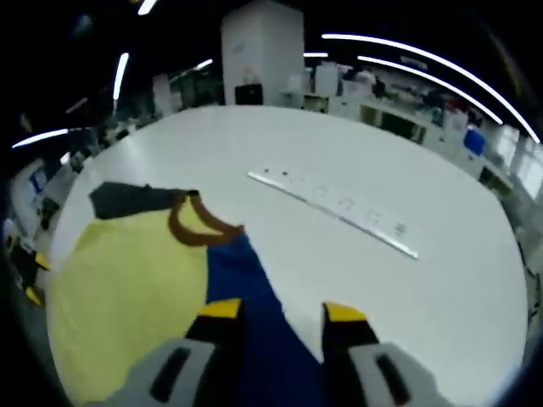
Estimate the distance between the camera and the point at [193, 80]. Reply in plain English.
Approximately 142.5 inches.

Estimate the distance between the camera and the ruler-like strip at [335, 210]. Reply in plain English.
Approximately 9.2 inches.

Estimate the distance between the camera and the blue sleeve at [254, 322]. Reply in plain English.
Approximately 5.1 inches.

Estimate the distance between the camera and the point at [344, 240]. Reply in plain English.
Approximately 7.8 inches.

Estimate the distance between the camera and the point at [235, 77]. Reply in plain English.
Approximately 80.4 inches.

